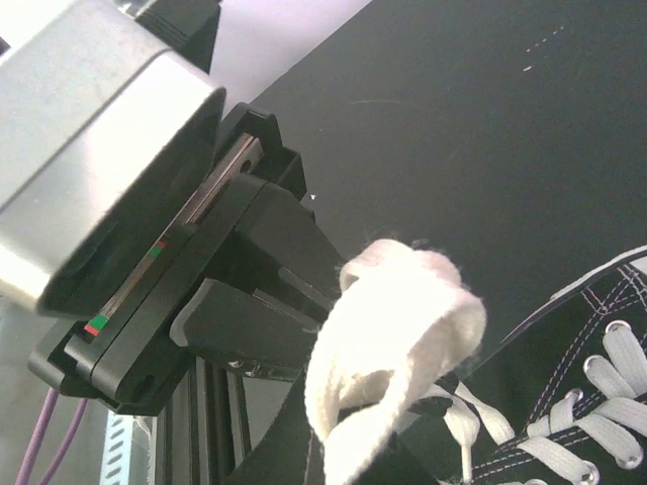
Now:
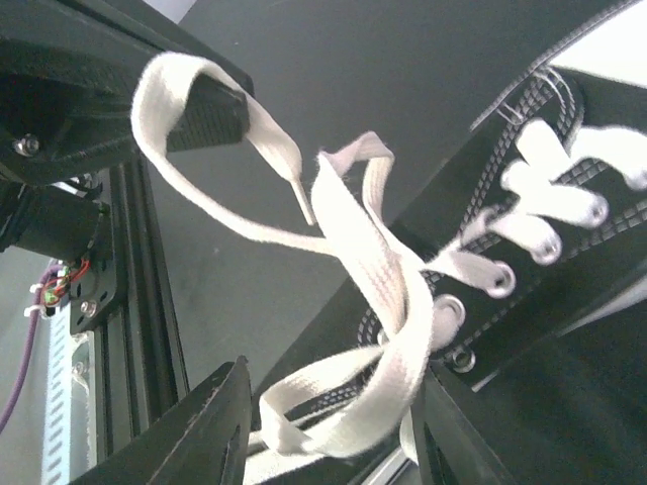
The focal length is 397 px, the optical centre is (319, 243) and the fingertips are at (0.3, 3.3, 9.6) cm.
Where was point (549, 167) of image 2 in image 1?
[635, 379]
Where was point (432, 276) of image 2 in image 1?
[523, 455]
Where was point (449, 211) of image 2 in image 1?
[531, 375]
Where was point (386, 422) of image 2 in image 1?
out of view
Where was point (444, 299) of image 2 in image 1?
[534, 481]
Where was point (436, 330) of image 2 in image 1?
out of view
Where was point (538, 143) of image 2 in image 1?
[624, 348]
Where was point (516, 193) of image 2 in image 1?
[602, 392]
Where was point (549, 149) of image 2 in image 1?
[635, 360]
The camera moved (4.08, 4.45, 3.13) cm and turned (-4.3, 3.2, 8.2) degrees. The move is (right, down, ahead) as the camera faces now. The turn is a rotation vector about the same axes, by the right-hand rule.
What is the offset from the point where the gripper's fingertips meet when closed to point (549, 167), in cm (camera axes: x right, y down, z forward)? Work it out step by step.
In image 1: (635, 379)
Lens distortion: small
With the camera's turn undone = (635, 379) rotated by (4.3, -3.2, -8.2) degrees = (608, 300)
Shift in y = 300 - 167 = 133 px
Pixels from centre = 300 - 243 = 57 px
Depth = (focal length * move down - pixels from centre * move ahead) / shift = (397 * 4.45 - 57 * 3.13) / 133 = (1766.65 - 178.41) / 133 = 1588.24 / 133 = 11.9 cm
Right of the camera = (x - centre x) * depth / focal length = (549 - 319) * 11.9 / 397 = 6.9 cm
Down from the camera = (y - centre y) * depth / focal length = (167 - 243) * 11.9 / 397 = -2.3 cm
Offset = (right, down, depth) - fingertips = (6.9, -2.3, 11.9) - (0.3, 3.3, 9.6) = (6.6, -5.6, 2.3) cm
Between the fingers? no
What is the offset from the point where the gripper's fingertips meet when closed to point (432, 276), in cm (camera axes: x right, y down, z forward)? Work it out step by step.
In image 1: (523, 455)
Lens distortion: small
With the camera's turn undone = (523, 455) rotated by (4.3, -3.2, -8.2) degrees = (514, 386)
Shift in y = 386 - 276 = 110 px
Pixels from centre = 386 - 243 = 143 px
Depth = (focal length * move down - pixels from centre * move ahead) / shift = (397 * 4.45 - 143 * 3.13) / 110 = (1766.65 - 447.59) / 110 = 1319.06 / 110 = 12.0 cm
Right of the camera = (x - centre x) * depth / focal length = (432 - 319) * 12.0 / 397 = 3.4 cm
Down from the camera = (y - centre y) * depth / focal length = (276 - 243) * 12.0 / 397 = 1.0 cm
Offset = (right, down, depth) - fingertips = (3.4, 1.0, 12.0) - (0.3, 3.3, 9.6) = (3.1, -2.3, 2.4) cm
Between the fingers? no
